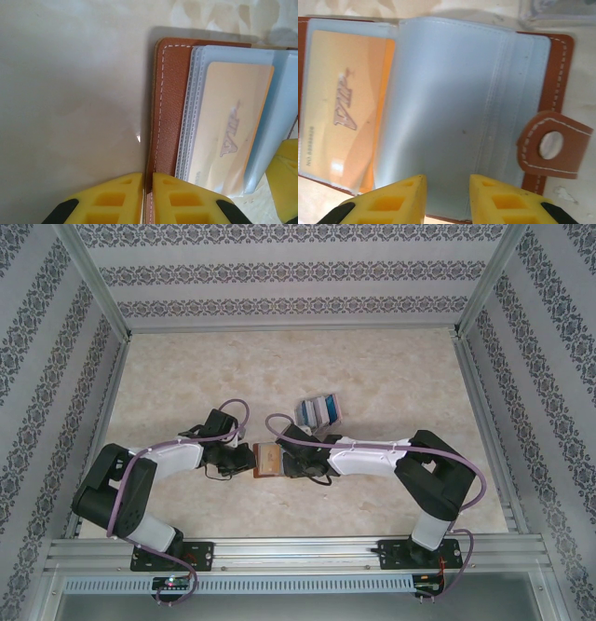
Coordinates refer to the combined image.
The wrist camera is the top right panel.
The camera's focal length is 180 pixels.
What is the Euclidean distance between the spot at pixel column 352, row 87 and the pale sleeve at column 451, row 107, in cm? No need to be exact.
Approx. 6cm.
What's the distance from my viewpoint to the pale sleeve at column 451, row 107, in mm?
Approx. 85mm.
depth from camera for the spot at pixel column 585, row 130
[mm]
Approx. 85mm.
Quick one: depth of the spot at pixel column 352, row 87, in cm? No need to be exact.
Approx. 10cm.
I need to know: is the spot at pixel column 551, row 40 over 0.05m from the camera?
Yes.
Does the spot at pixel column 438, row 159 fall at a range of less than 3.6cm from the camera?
No.
